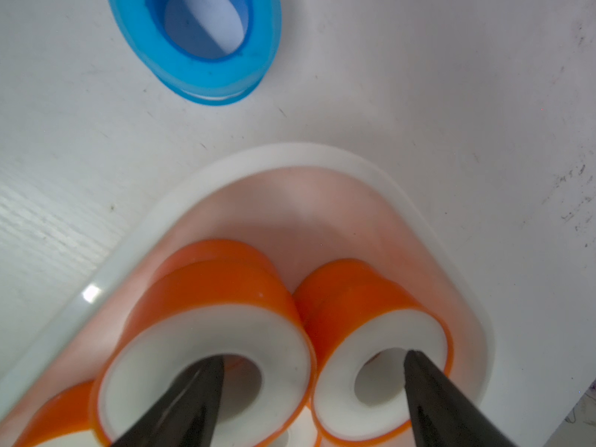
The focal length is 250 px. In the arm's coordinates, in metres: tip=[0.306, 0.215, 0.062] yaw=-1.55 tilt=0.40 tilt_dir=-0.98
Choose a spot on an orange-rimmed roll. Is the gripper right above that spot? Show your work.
Orange-rimmed roll: at (367, 322)
Where the gripper would land: (309, 363)
Error right in the picture: about 0.023 m
Error up in the picture: about 0.012 m
Picture right, in the arm's axes = (cos(yaw), sin(yaw)) = (cos(-1.55), sin(-1.55)) = (0.021, -1.000)
Picture up, in the arm's axes = (-sin(yaw), cos(yaw)) = (1.000, 0.021)
Move = error right * picture right + error up * picture up = 0.023 * (0.021, -1.000) + 0.012 * (1.000, 0.021) = (0.012, -0.023) m
Target = tip + move = (0.306, 0.215) + (0.012, -0.023) = (0.318, 0.192) m
Distance to move = sqrt(0.012^2 + (-0.023)^2) = 0.026 m
Lined up (within 0.02 m)? 0.026 >= 0.02, so no
